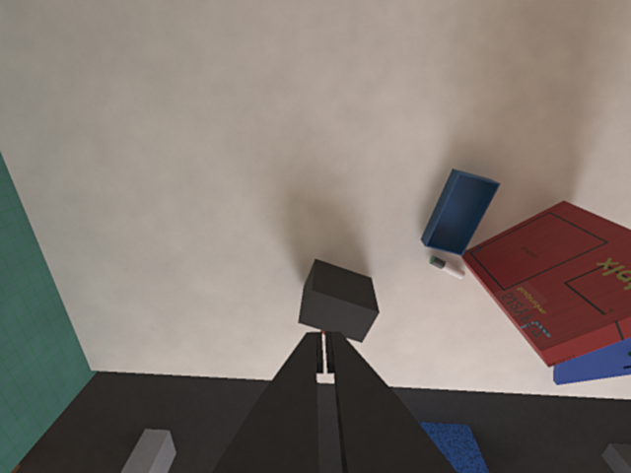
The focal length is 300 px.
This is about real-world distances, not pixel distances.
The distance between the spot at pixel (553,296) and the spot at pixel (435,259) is 12.0 cm.
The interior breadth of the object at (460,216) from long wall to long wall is 4.1 cm.
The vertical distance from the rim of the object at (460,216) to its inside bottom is 1.7 cm.
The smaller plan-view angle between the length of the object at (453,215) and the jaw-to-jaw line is 75°.
